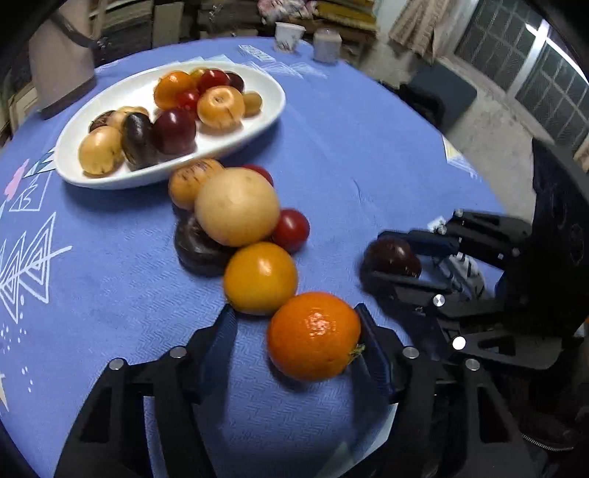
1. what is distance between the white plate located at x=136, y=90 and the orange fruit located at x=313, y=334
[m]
0.355 metres
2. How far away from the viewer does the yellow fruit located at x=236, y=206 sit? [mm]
100 millimetres
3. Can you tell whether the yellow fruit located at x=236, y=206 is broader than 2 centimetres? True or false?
true
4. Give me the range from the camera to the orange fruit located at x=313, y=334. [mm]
86 millimetres
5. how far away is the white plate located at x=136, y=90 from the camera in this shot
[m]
0.192 metres
